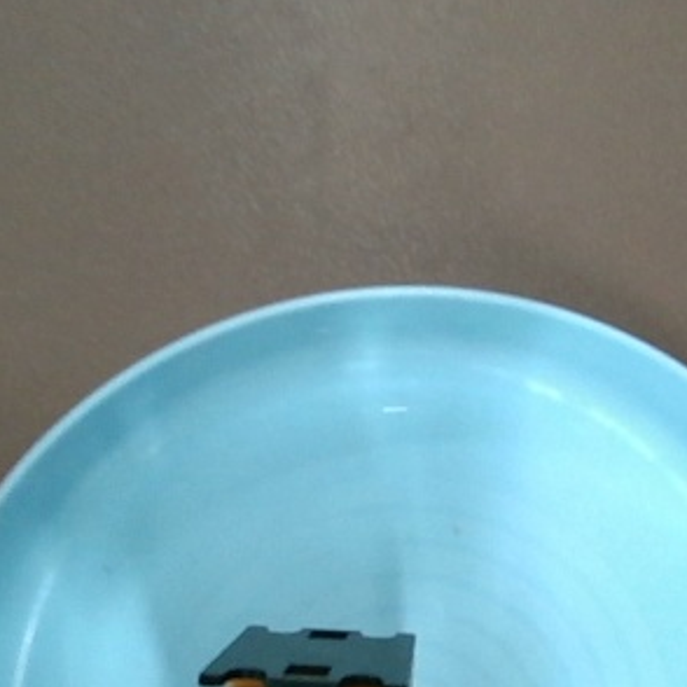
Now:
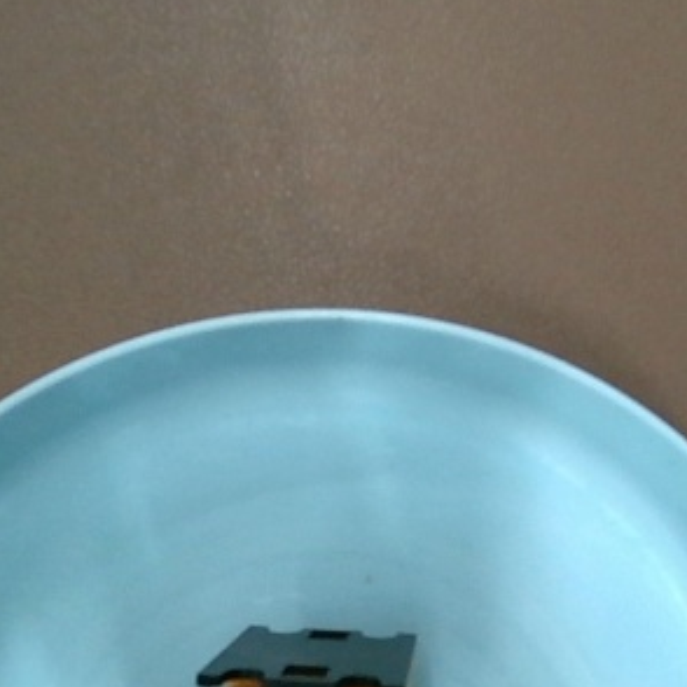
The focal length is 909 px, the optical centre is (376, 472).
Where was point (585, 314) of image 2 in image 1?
[639, 288]
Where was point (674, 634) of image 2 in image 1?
out of view
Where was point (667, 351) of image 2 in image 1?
out of view
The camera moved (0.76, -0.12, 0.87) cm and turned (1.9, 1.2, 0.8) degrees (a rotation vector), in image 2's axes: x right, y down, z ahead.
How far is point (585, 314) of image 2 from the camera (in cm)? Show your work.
Match in image 1: (639, 288)
Lens distortion: small
Without the rotation = (639, 288) rotated by (-1.9, -1.2, -0.8) degrees = (615, 317)
Shift in x = 615 - 585 = 30 px
Pixels from centre = 615 - 376 = 239 px
Depth = (focal length * move right - pixels from centre * move ahead) / shift = (909 * 0.76 - 239 * 0.87) / 30 = (690.84 - 207.93) / 30 = 482.91 / 30 = 16.1 cm
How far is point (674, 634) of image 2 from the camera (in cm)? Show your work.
Match in image 1: out of view, so can't triangulate
Depth: about 16.2 cm
